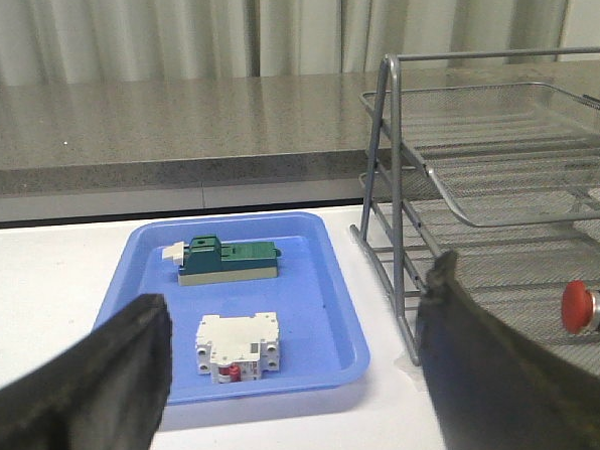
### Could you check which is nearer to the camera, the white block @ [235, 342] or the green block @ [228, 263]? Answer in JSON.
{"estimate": "white block"}

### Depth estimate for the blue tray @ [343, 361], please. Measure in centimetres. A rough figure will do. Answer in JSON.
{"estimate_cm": 47}

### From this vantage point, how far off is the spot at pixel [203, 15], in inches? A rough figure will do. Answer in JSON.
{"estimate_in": 46}

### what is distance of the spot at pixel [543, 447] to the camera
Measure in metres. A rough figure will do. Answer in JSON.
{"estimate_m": 0.07}

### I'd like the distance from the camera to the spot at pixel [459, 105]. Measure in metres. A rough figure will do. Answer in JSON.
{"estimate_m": 0.69}

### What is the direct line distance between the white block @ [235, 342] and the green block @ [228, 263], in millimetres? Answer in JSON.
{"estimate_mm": 157}

